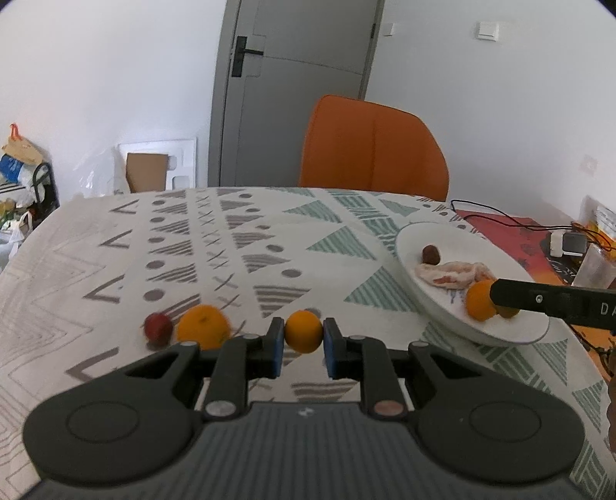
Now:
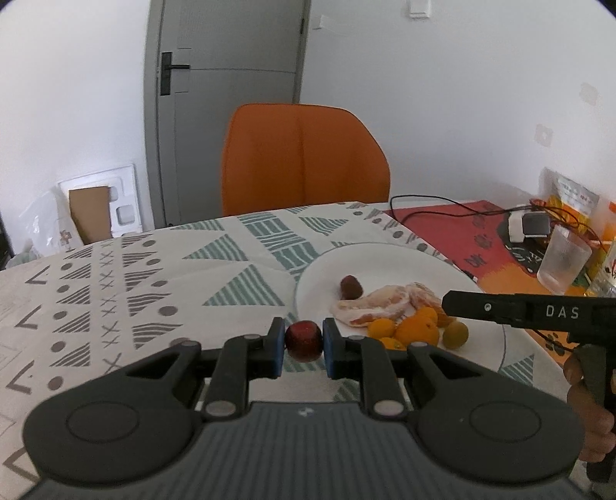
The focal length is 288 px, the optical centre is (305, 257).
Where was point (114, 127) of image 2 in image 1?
[182, 99]
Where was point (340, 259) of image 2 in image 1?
[422, 232]
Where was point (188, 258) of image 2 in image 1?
[287, 212]
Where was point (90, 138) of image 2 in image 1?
[156, 106]
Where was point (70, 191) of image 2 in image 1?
[129, 154]
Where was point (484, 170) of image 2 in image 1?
[533, 190]
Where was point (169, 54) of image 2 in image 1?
[244, 38]
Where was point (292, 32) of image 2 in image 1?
[363, 35]
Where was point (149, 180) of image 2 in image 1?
[210, 156]
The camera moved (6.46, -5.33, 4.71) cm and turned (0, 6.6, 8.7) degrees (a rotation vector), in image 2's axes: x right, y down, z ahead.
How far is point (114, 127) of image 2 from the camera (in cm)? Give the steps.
In image 1: (182, 99)
Lens distortion: too large to triangulate
Depth: about 110.5 cm
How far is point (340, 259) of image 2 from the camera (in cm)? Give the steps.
In image 1: (422, 232)
Lens distortion: too large to triangulate
Depth: about 30.5 cm
